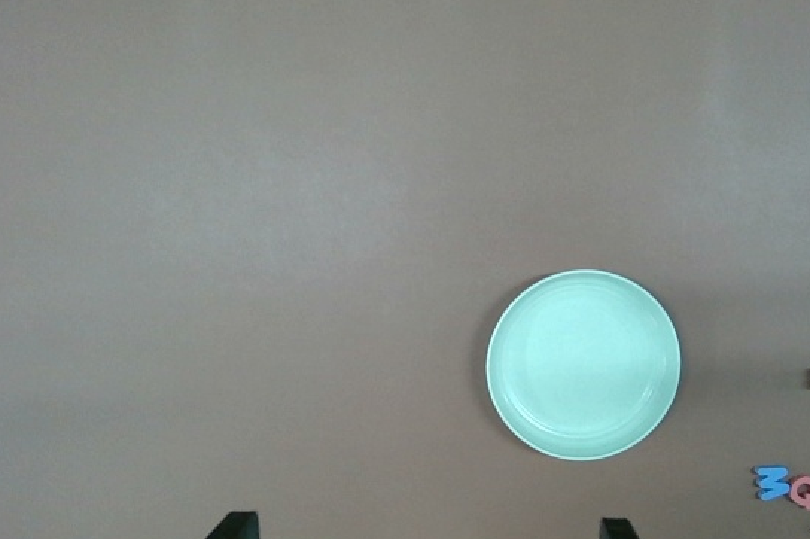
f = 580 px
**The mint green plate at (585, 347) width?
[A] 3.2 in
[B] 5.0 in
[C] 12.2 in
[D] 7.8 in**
D

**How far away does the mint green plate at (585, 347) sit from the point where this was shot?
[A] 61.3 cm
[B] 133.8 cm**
A

